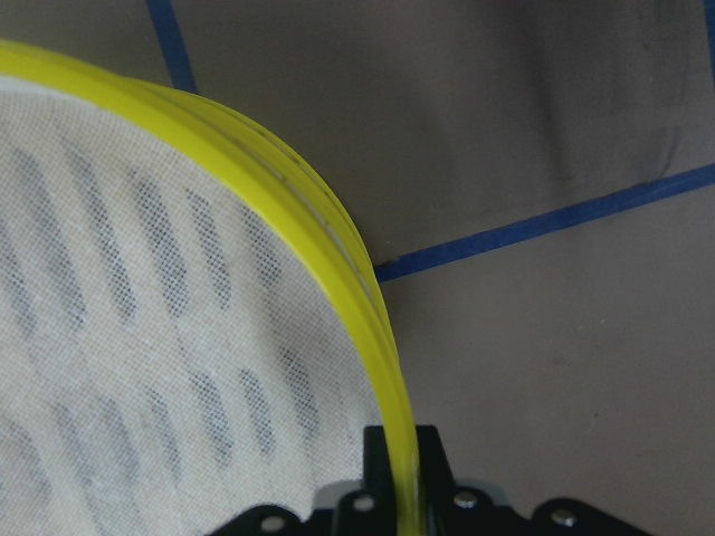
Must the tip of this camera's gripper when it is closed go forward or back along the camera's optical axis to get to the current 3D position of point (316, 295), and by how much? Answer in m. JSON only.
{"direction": "back", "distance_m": 0.019}

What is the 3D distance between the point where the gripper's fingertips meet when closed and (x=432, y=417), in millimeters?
109

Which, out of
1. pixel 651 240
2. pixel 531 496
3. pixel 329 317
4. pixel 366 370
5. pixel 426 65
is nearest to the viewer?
pixel 366 370

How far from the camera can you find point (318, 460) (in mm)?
152

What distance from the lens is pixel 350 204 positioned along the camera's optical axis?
238 mm

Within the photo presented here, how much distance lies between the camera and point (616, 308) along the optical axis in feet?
0.859

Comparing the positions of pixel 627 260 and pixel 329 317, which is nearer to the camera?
pixel 329 317

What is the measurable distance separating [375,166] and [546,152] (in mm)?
81

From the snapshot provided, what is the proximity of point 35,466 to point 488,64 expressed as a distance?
230mm

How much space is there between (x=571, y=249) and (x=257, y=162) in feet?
0.627

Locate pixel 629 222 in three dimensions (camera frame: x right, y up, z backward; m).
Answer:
(0.130, 0.021, -0.253)

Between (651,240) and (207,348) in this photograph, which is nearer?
(207,348)

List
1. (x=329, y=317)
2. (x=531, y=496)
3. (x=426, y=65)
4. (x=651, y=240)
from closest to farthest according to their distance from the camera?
(x=329, y=317) → (x=426, y=65) → (x=651, y=240) → (x=531, y=496)

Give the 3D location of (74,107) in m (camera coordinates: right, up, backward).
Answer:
(-0.072, 0.039, -0.127)

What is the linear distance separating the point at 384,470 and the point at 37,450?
107 millimetres

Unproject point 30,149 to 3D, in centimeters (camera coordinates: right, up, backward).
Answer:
(-8.6, 3.0, -13.2)

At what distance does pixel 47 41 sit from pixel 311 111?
0.111 metres

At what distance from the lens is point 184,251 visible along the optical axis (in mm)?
142

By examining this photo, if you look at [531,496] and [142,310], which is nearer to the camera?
[142,310]

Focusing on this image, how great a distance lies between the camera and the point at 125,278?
0.474 ft

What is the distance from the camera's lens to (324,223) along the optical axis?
116 millimetres

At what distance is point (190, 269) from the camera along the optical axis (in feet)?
0.470

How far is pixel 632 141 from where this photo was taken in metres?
0.245

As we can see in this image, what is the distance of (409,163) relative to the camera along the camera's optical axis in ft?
0.776

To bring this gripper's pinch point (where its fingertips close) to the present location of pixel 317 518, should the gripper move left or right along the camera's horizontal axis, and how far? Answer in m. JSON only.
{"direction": "left", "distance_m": 0.021}

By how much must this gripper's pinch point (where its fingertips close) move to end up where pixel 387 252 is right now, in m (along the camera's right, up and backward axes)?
(0.000, 0.066, -0.084)

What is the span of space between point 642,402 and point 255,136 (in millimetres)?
252
